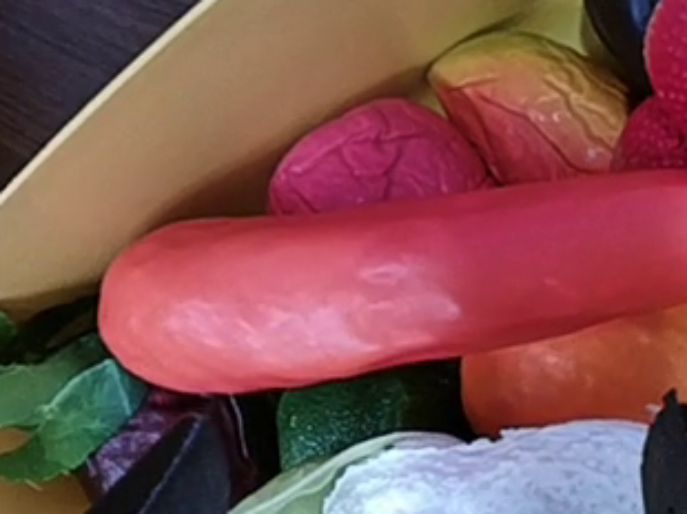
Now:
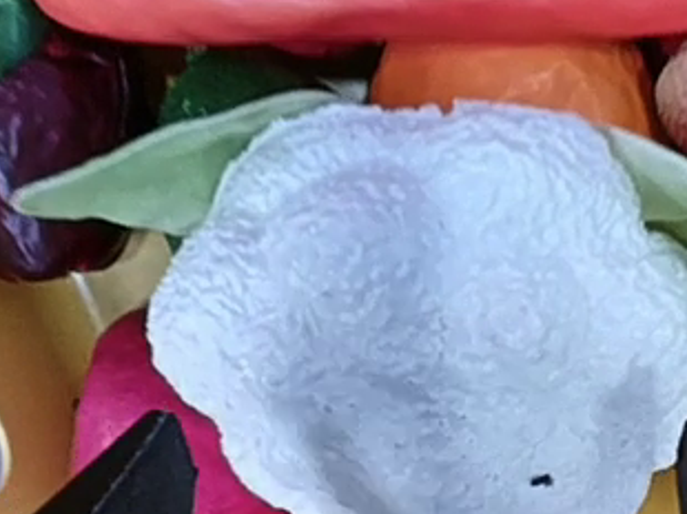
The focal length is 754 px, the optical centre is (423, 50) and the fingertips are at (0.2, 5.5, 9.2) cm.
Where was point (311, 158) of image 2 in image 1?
[377, 509]
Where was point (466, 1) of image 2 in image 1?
[496, 322]
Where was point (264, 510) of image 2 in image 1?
out of view
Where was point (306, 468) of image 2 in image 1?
out of view
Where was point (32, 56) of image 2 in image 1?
[141, 407]
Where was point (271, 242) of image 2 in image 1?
out of view
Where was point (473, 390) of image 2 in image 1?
out of view
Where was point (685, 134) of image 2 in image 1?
out of view
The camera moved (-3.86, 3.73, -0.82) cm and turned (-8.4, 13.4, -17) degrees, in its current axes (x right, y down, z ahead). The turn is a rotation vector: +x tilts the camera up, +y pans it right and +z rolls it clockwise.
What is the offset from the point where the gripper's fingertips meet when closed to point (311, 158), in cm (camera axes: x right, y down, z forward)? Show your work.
Match in image 1: (377, 509)
Lens distortion: too large to triangulate
Estimated depth ≈ 12.9 cm
Right of the camera = (x − centre x) × depth / focal length = (311 − 423) × 12.9 / 754 = -1.9 cm
Down from the camera = (y − centre y) × depth / focal length = (158 − 50) × 12.9 / 754 = 1.8 cm
From the fingertips = (right, down, depth) − fingertips = (-1.9, 1.8, 12.9) − (0.2, 5.5, 9.2) = (-2.1, -3.7, 3.7) cm
Would closing now pinch that exact spot? no
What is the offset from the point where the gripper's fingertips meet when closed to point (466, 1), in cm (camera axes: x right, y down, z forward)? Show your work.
Match in image 1: (496, 322)
Lens distortion: large, but it has little effect on this depth
Without the rotation = (496, 322) rotated by (8.4, -13.4, 17) degrees = (257, 190)
Shift in x = 257 − 466 = -209 px
Pixels from centre = 257 − 423 = -166 px
Depth = (focal length × move right − pixels from centre × move ahead) / shift = (754 × (-3.86) − (-166) × (-0.82)) / (-209) = (-2910.44 − 136.12) / (-209) = -3046.56 / (-209) = 14.6 cm
Right of the camera = (x − centre x) × depth / focal length = (466 − 423) × 14.6 / 754 = 0.8 cm
Down from the camera = (y − centre y) × depth / focal length = (1 − 50) × 14.6 / 754 = -0.9 cm
From the fingertips = (right, down, depth) − fingertips = (0.8, -0.9, 14.6) − (0.2, 5.5, 9.2) = (0.6, -6.4, 5.4) cm
Would closing now pinch that exact spot? no
